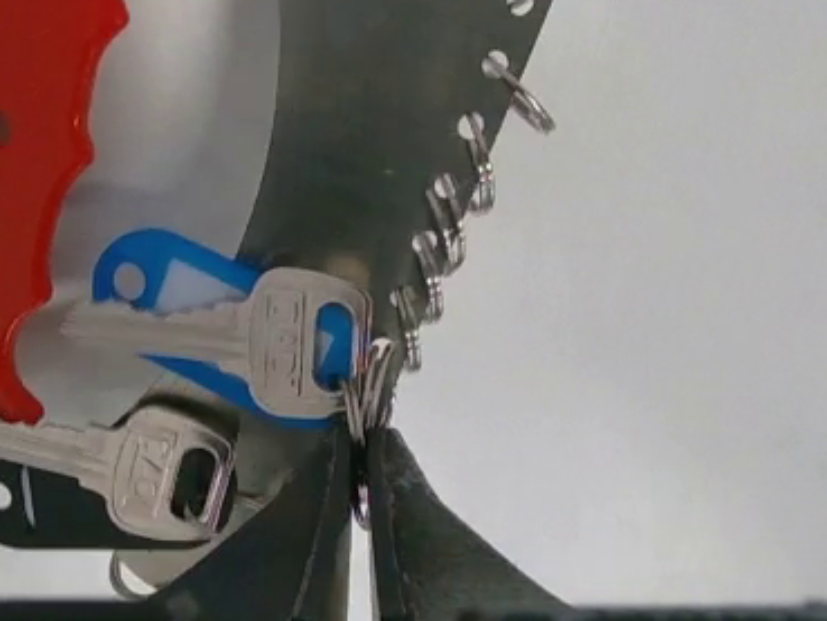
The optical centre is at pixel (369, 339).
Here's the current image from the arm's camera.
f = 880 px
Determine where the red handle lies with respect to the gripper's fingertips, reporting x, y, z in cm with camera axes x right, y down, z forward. (-4.8, -6.4, -2.4)
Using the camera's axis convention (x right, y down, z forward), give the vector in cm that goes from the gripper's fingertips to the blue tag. (-3.3, -2.8, -0.7)
